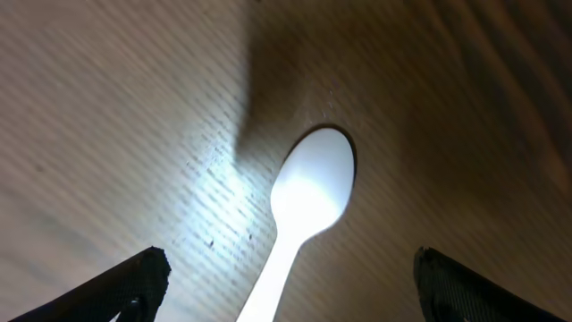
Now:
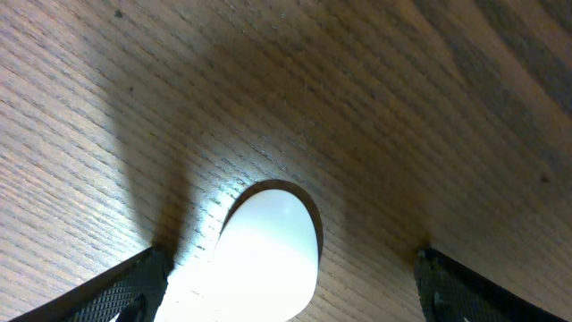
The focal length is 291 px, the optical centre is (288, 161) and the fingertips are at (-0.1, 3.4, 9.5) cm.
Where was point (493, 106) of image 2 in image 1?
[485, 92]
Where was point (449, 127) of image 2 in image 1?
[453, 101]
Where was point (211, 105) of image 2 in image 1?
[301, 65]
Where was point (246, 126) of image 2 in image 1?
[320, 83]
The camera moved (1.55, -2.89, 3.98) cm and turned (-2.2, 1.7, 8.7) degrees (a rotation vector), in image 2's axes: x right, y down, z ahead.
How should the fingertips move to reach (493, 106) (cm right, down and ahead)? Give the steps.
Same point in image 1: (485, 92)
Lens distortion: small
Corrected for the turn = (485, 92) rotated by (2.2, -1.7, -8.7) degrees = (462, 53)
Disparity in y = 53 - 106 = -53 px
Pixels from centre = 53 - 161 = -108 px
Depth = (focal length * move down - pixels from centre * move ahead) / disparity = (291 * (-2.89) - (-108) * 3.98) / (-53) = (-840.99 - (-429.84)) / (-53) = -411.15 / (-53) = 7.8 cm
Right of the camera = (x - centre x) * depth / focal length = (493 - 288) * 7.8 / 291 = 5.5 cm
Down from the camera = (y - centre y) * depth / focal length = (106 - 161) * 7.8 / 291 = -1.5 cm
From the fingertips = (right, down, depth) - fingertips = (5.5, -1.5, 7.8) - (-0.1, 3.4, 9.5) = (5.6, -4.9, -1.7) cm
Between the fingers? no
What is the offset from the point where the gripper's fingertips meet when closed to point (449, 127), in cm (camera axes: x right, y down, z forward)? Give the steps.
Same point in image 1: (453, 101)
Lens distortion: small
Corrected for the turn = (453, 101) rotated by (2.2, -1.7, -8.7) degrees = (432, 67)
Disparity in y = 67 - 127 = -60 px
Pixels from centre = 67 - 161 = -94 px
Depth = (focal length * move down - pixels from centre * move ahead) / disparity = (291 * (-2.89) - (-94) * 3.98) / (-60) = (-840.99 - (-374.12)) / (-60) = -466.87 / (-60) = 7.8 cm
Right of the camera = (x - centre x) * depth / focal length = (449 - 288) * 7.8 / 291 = 4.3 cm
Down from the camera = (y - centre y) * depth / focal length = (127 - 161) * 7.8 / 291 = -0.9 cm
From the fingertips = (right, down, depth) - fingertips = (4.3, -0.9, 7.8) - (-0.1, 3.4, 9.5) = (4.4, -4.3, -1.7) cm
Between the fingers? no
